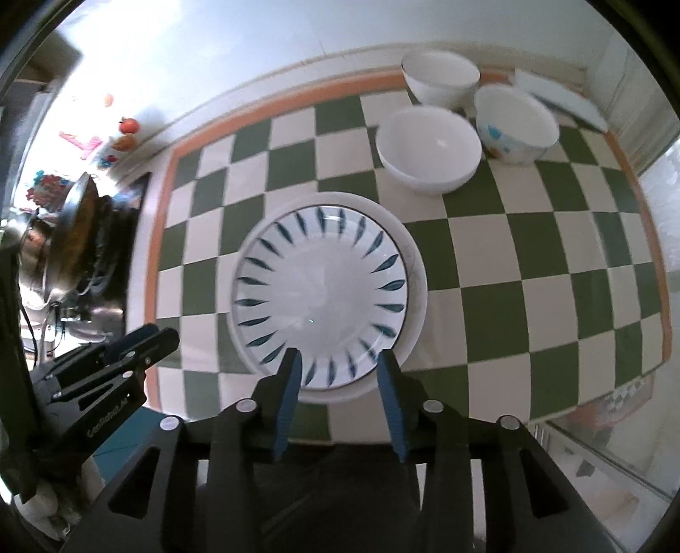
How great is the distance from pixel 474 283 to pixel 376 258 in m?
0.108

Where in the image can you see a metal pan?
[72,238]

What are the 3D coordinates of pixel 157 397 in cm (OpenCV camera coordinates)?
(-29.9, 17.9, 32.7)

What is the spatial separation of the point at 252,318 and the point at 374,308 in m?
0.127

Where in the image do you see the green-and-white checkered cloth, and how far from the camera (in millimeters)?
(531, 255), 234 millimeters

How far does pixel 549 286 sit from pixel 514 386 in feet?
0.384

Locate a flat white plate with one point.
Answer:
(561, 100)

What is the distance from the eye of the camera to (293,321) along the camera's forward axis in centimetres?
26.6

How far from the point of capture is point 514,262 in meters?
0.239

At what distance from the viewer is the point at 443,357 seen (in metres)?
0.243

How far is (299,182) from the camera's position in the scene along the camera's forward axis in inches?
12.62

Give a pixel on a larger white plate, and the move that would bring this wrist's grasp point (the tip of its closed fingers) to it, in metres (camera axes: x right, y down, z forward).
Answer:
(415,264), offset (0.063, -0.057, 0.089)

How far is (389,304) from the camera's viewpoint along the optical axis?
23.0 centimetres

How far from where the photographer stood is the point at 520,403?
0.211m

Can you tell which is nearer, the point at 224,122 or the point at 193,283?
the point at 193,283

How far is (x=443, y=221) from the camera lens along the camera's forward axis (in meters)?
0.267

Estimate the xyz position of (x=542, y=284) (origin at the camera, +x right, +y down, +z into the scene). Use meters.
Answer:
(0.223, -0.004, 0.226)

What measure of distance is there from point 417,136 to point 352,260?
166mm

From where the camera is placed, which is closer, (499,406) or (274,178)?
(499,406)

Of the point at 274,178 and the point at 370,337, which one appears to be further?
the point at 274,178

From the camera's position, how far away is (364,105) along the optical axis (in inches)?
12.67
